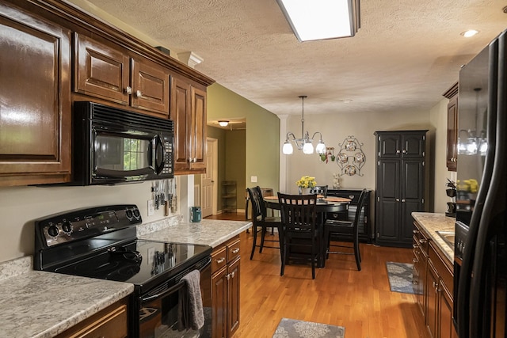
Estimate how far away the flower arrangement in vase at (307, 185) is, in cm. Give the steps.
Endpoints: (296, 183), (316, 183)
Actual span ≈ 29.8 cm
Span in pixels = 316 - 296 = 20 px
Focal length ≈ 340 px
Distance from the camera = focal length × actual span / span in pixels = 340 × 29.8 / 20 = 506.6 cm
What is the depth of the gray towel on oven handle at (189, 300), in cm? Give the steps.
Endpoints: (194, 269), (194, 330)
Actual span ≈ 33.1 cm
Span in pixels = 330 - 269 = 61 px
Distance from the camera = focal length × actual span / span in pixels = 340 × 33.1 / 61 = 184.5 cm
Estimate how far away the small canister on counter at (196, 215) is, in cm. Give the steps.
Endpoints: (195, 206), (195, 222)
Actual span ≈ 14.3 cm
Span in pixels = 222 - 206 = 16 px
Distance from the camera = focal length × actual span / span in pixels = 340 × 14.3 / 16 = 303.9 cm
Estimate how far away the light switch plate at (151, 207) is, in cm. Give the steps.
Endpoints: (150, 199), (151, 215)
Actual span ≈ 12.6 cm
Span in pixels = √((151 - 150)² + (215 - 199)²) = 16 px
Distance from the camera = focal length × actual span / span in pixels = 340 × 12.6 / 16 = 267.8 cm
